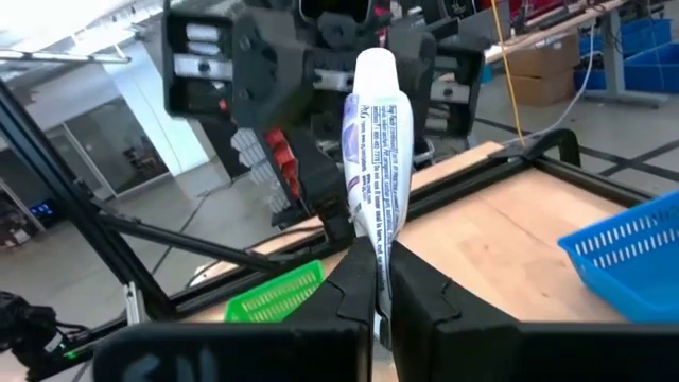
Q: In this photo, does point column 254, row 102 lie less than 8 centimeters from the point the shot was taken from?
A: no
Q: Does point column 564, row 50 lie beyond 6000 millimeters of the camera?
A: no
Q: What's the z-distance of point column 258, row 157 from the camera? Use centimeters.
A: Somewhere near 267.4 centimeters.
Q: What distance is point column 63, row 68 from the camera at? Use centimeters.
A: I'd say 416.5 centimeters.
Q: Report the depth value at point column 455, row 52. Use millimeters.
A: It's roughly 211 millimeters from the lens.
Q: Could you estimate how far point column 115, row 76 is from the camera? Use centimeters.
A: About 436.2 centimeters.
